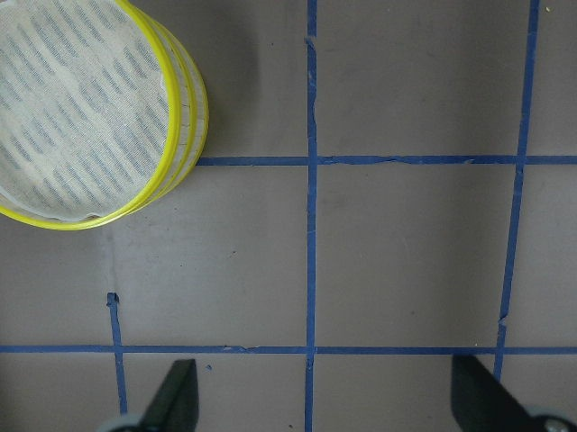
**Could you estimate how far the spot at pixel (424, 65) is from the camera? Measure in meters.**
Roughly 0.455 m.

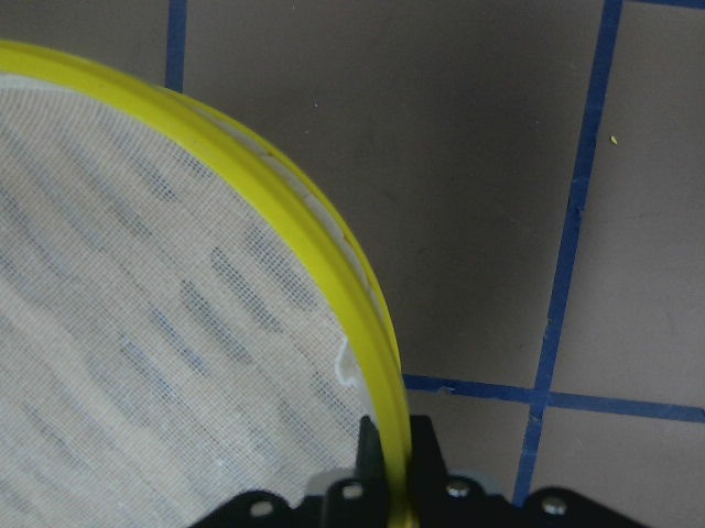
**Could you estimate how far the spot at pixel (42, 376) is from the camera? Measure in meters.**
Roughly 0.173 m.

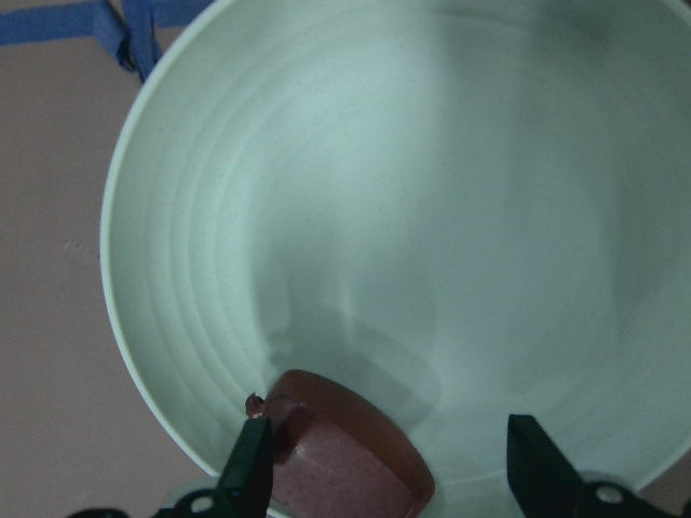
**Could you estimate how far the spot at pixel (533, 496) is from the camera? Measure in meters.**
Roughly 0.126 m.

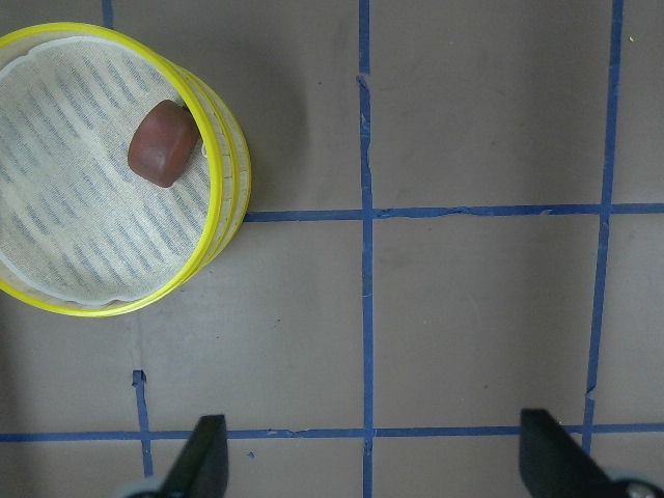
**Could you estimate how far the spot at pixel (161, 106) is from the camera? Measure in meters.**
Roughly 0.376 m.

